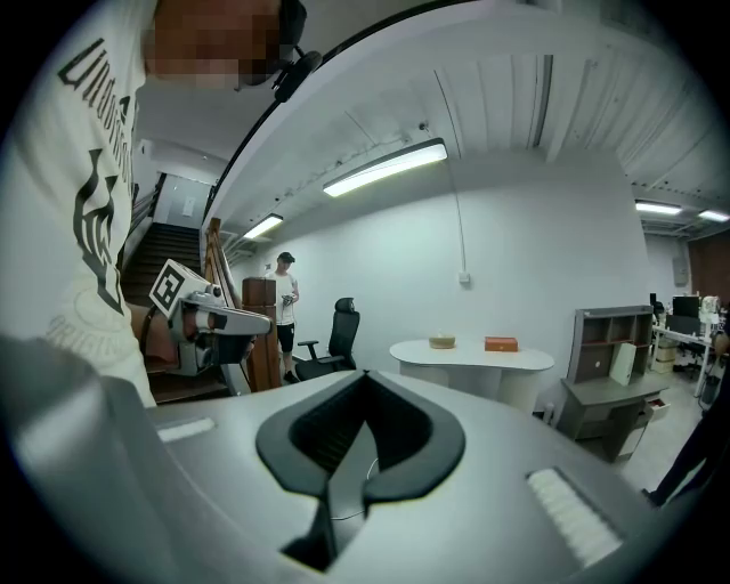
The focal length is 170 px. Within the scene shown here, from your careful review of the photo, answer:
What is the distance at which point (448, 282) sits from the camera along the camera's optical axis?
1524mm

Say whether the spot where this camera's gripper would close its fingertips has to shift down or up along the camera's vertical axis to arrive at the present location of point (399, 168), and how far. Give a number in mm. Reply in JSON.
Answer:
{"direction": "up", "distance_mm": 1044}

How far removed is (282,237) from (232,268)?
384.3 centimetres

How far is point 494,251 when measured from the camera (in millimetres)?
1295

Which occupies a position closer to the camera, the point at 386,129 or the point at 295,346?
the point at 386,129

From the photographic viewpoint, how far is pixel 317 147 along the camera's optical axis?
1356 mm

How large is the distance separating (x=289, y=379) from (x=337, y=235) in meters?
2.132

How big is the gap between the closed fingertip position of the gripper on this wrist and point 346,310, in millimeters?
1757

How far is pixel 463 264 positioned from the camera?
1449mm

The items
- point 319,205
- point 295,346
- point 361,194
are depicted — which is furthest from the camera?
point 295,346

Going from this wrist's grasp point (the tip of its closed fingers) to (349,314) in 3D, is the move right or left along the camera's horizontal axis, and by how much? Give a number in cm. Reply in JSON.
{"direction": "left", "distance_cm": 18.1}

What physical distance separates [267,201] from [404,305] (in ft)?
8.098

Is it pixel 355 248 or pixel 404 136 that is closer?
pixel 404 136

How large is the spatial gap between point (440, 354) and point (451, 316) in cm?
46.4

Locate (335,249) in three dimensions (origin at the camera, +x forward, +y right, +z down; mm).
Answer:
(2329, -433, -535)

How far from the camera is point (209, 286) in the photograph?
0.230 m

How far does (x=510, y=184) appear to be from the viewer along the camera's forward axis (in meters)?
1.176

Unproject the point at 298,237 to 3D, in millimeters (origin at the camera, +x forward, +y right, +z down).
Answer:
(2856, -1215, -882)

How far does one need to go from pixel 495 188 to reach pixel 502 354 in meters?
1.444

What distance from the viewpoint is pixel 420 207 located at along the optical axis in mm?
1680

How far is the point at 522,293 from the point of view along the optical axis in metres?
1.157

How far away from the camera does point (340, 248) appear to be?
228.5 cm

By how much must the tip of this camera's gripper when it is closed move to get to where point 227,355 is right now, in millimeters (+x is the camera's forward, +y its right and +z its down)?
(113, -215, 55)

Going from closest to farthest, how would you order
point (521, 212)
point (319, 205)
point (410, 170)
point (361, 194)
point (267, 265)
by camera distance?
point (521, 212)
point (410, 170)
point (361, 194)
point (319, 205)
point (267, 265)

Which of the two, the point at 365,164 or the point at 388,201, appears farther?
the point at 388,201

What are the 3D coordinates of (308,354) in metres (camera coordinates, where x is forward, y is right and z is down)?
(2.666, -0.971, 1.099)

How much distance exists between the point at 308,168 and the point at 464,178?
166.6 centimetres
